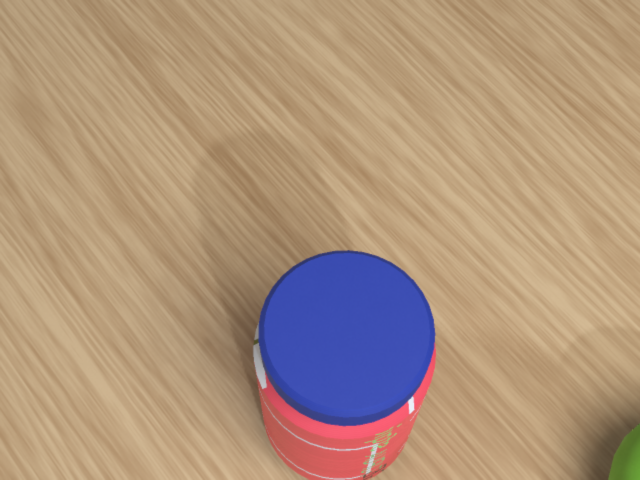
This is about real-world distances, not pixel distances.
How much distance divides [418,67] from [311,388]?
233 millimetres

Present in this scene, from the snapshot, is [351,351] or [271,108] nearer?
[351,351]

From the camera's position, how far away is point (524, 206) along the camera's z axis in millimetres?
435

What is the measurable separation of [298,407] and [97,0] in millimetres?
287

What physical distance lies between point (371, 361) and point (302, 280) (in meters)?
0.036

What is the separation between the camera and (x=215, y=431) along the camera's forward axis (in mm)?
387

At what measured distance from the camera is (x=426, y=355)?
293 millimetres

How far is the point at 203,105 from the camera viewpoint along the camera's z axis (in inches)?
18.03

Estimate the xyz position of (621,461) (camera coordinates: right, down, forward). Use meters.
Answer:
(0.114, 0.083, 0.346)

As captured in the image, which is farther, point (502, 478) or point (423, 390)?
point (502, 478)

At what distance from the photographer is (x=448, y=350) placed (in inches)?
15.89

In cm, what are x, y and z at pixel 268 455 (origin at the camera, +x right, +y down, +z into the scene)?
(-2.1, 9.0, 38.2)

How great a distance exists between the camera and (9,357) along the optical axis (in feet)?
1.311

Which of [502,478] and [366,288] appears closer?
[366,288]

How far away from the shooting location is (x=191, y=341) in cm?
40.4

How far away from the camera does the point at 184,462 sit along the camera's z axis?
0.381 metres

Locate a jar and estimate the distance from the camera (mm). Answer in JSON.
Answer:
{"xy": [343, 364], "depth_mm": 292}

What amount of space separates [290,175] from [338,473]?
0.499ft
